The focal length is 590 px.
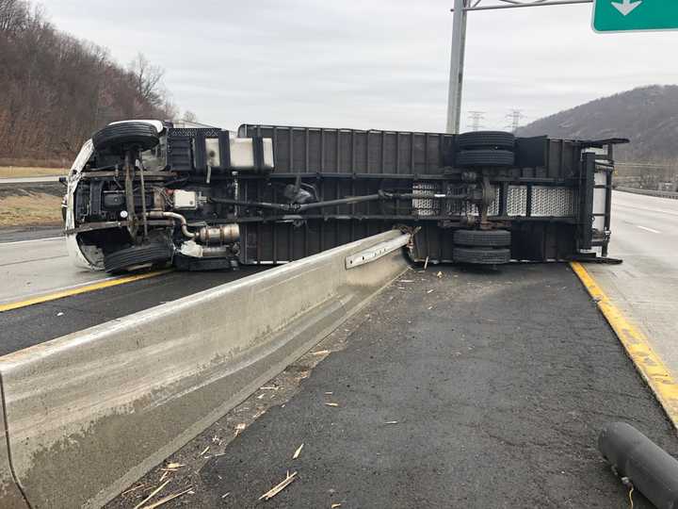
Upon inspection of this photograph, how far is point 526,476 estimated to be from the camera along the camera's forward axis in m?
3.11

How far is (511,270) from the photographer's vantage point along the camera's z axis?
10156 millimetres

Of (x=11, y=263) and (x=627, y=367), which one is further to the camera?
(x=11, y=263)

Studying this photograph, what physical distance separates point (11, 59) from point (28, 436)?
81.8 meters

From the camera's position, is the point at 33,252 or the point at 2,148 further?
the point at 2,148

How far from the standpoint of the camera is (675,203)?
1553 inches

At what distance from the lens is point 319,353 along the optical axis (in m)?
5.28

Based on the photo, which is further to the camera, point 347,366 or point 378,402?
point 347,366

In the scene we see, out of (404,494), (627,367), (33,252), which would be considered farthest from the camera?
(33,252)

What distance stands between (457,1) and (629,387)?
1436 centimetres

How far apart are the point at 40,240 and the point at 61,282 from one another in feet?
25.0

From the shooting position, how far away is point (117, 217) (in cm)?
841

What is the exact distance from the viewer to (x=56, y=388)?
8.46 ft

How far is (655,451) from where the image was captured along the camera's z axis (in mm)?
2945

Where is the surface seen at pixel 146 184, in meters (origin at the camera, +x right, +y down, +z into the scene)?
(-2.82, -1.03, 8.62)

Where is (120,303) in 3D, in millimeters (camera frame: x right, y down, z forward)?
(-2588, 573, 6965)

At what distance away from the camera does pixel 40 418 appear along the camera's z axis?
2.47 metres

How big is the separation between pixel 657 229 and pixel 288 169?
14.5 metres

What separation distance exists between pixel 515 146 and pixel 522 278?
2.55 m

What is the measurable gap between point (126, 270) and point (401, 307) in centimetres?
445

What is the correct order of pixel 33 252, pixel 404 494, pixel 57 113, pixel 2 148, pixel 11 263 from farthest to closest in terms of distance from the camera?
pixel 57 113
pixel 2 148
pixel 33 252
pixel 11 263
pixel 404 494

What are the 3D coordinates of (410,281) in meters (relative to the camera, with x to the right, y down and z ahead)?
(1.08, 0.41, 8.96)

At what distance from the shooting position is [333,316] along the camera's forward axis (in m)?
6.18
